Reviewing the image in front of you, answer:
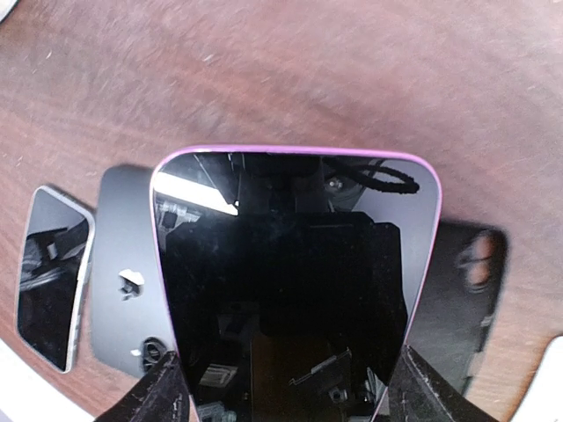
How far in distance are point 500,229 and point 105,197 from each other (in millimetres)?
266

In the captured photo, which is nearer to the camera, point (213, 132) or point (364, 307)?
point (364, 307)

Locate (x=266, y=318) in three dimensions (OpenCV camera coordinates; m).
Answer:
(-0.006, 0.035, 0.090)

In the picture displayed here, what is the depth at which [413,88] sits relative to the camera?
167mm

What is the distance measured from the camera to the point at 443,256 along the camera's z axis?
0.550ft

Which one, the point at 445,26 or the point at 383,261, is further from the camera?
the point at 445,26

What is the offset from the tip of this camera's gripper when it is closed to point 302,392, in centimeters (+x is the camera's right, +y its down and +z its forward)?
(0.4, 1.3, 0.4)

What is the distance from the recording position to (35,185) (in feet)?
0.598

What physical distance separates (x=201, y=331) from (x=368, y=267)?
5.7cm

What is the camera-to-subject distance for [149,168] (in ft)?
0.578

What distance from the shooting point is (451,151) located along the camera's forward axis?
0.547 feet

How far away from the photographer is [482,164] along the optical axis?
16.6cm

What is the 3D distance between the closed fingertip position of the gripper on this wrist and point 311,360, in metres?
0.008

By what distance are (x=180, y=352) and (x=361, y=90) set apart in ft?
0.547

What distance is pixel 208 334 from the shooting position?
0.089m

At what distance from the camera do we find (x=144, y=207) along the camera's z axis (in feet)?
0.565

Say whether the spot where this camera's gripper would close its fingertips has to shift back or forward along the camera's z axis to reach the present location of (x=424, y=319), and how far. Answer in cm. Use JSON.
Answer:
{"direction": "forward", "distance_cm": 7.8}

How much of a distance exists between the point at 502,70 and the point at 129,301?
310mm

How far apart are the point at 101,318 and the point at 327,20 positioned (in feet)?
0.845

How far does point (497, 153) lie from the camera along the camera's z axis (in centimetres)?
16.5

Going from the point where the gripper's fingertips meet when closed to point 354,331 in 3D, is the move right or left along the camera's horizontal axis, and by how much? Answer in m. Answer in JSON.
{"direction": "right", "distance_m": 0.022}

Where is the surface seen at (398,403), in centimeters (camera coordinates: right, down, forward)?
(4.0, 6.8, 8.4)

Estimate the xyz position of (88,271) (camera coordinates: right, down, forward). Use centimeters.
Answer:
(-14.1, 4.5, 17.8)

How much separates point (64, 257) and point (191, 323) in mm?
159

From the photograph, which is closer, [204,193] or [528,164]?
[204,193]
